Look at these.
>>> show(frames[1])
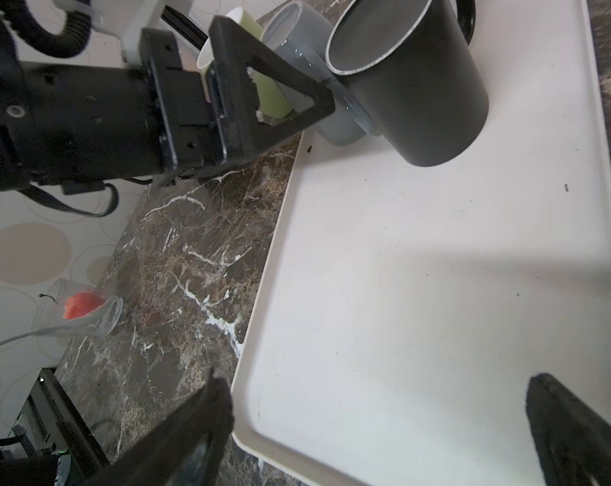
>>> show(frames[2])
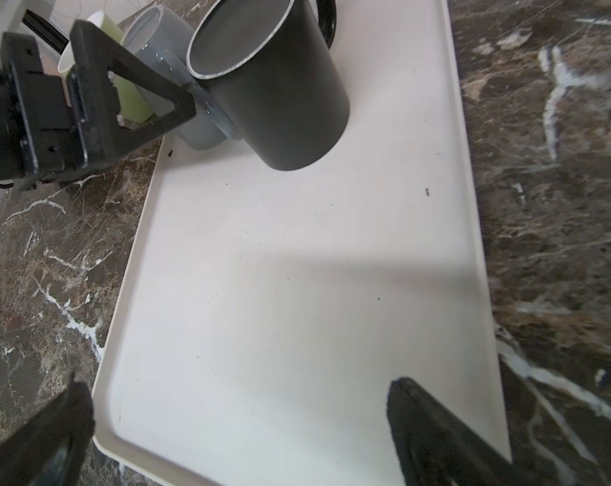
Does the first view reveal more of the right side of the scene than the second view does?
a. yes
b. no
b.
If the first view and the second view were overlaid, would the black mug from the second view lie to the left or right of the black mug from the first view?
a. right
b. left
b.
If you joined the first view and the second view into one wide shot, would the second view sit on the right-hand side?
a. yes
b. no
a.
